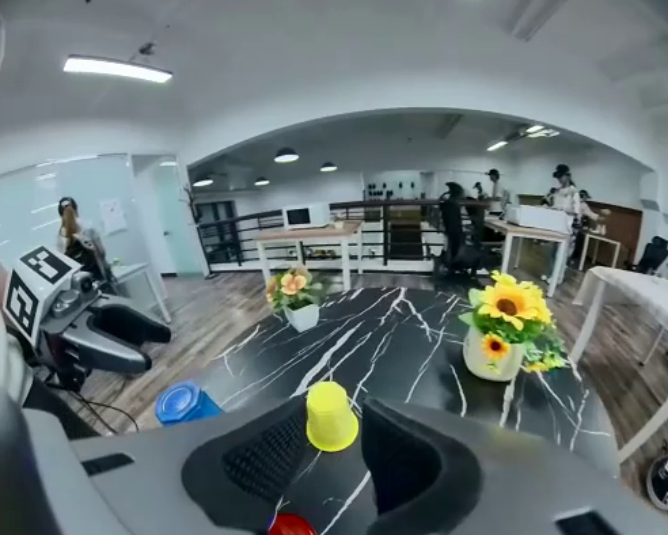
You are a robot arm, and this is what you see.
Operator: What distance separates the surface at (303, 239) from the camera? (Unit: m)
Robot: It's roughly 1.998 m from the lens.
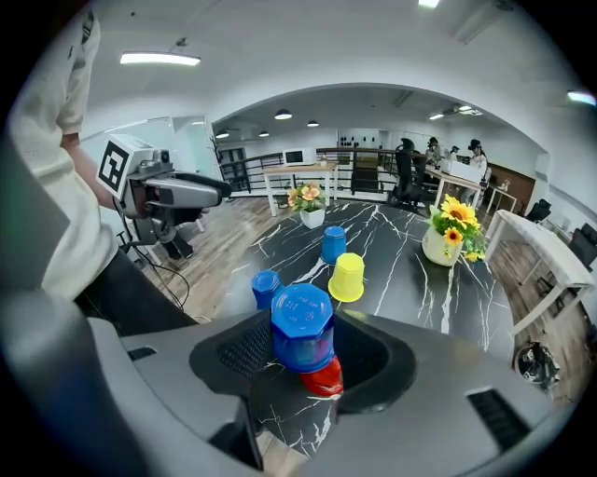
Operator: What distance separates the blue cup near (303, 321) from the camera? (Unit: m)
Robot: It's roughly 0.103 m from the lens.
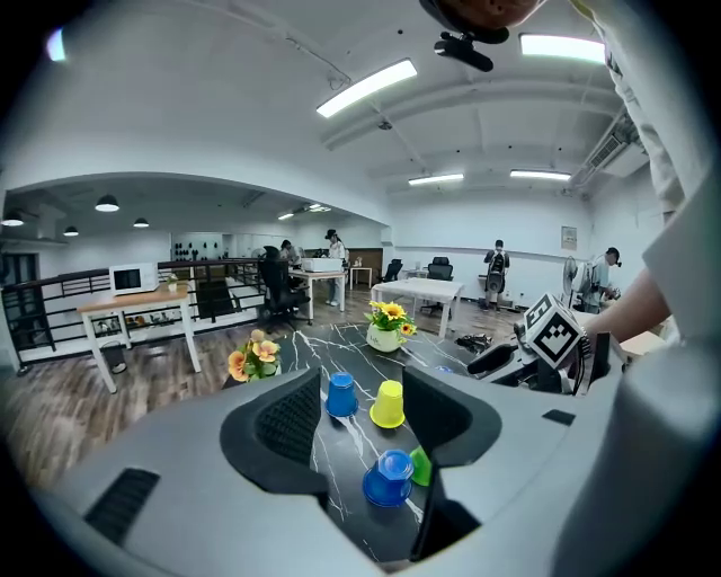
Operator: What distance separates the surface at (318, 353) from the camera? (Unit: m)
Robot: It's roughly 0.551 m from the lens.
